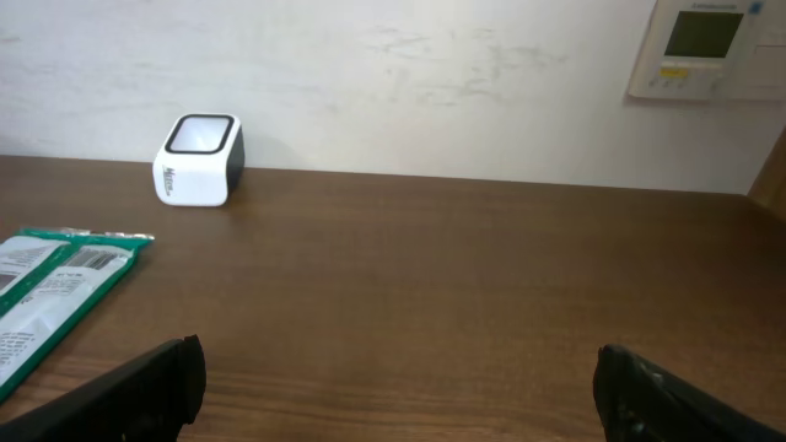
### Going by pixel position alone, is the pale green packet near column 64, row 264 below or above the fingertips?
above

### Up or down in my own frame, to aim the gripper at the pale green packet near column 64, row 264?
down

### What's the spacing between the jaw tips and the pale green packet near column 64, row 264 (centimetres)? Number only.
40.8

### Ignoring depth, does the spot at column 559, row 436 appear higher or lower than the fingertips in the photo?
lower

